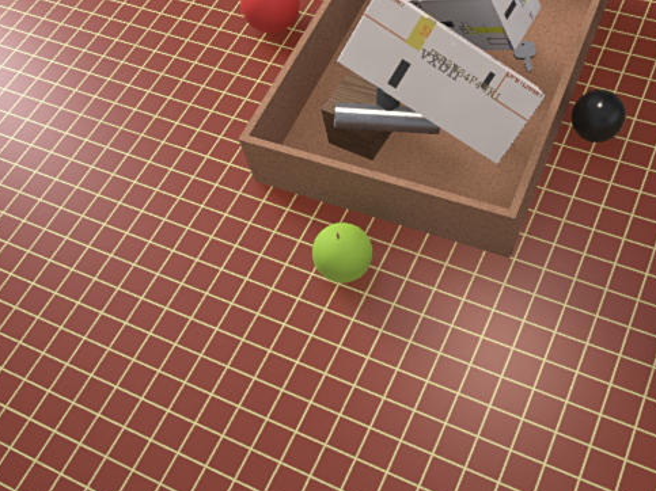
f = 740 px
The camera sees the ball seen at (598, 115) at a depth of 76.8 cm.
The camera sees the spot at (534, 80) at a depth of 86.5 cm.
The camera sees the box seen at (440, 75) at a depth of 69.0 cm.
